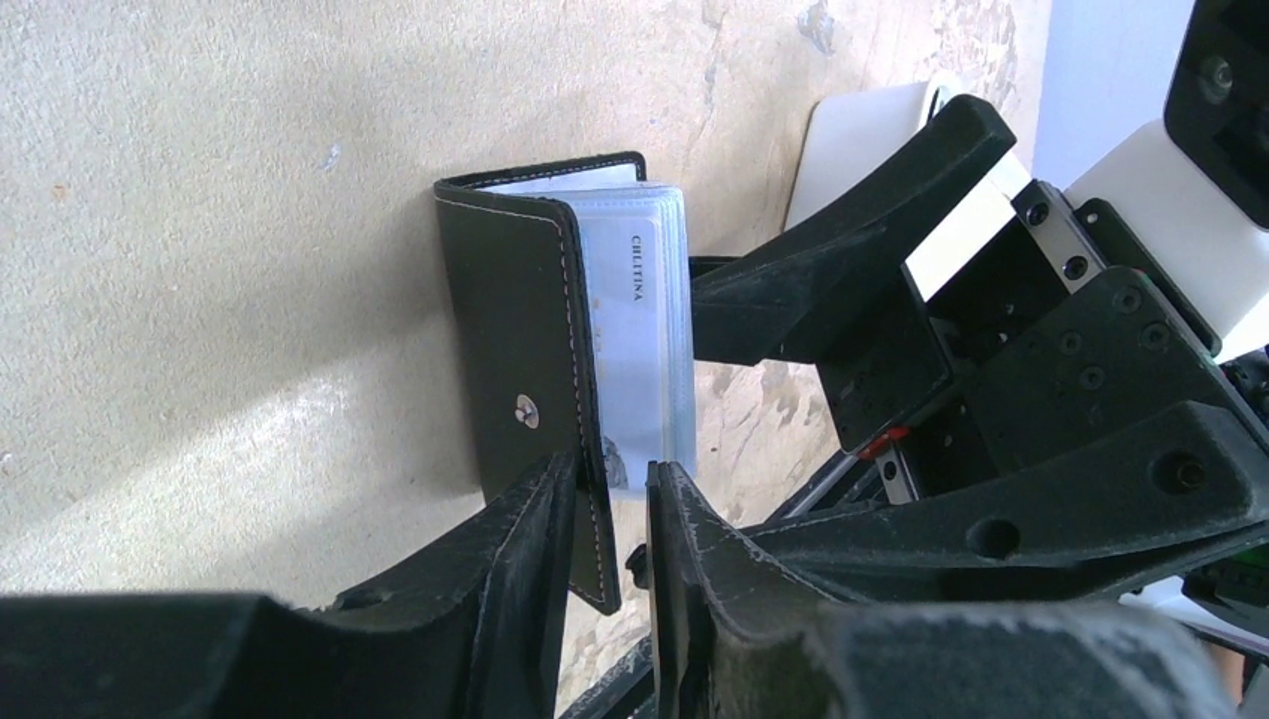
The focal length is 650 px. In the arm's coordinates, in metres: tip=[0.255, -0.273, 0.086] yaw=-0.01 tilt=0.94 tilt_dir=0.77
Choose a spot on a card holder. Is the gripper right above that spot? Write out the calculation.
Card holder: at (509, 232)
Where the gripper would land: (586, 458)
Error right in the image ≈ -0.006 m
Error up in the image ≈ 0.052 m
Image right, in the arm's axes = (cos(yaw), sin(yaw)) = (cos(-0.01), sin(-0.01)) = (1.000, -0.010)
Image up, in the arm's axes = (-sin(yaw), cos(yaw)) = (0.010, 1.000)
Move = error right × image right + error up × image up = -0.006 × (1.000, -0.010) + 0.052 × (0.010, 1.000) = (-0.005, 0.052) m
Goal = tip + move = (0.255, -0.273) + (-0.005, 0.052) = (0.250, -0.221) m
Distance to move = √((-0.005)² + 0.052²) = 0.052 m
Lined up (within 0.02 m)? 0.052 ≥ 0.02, so no
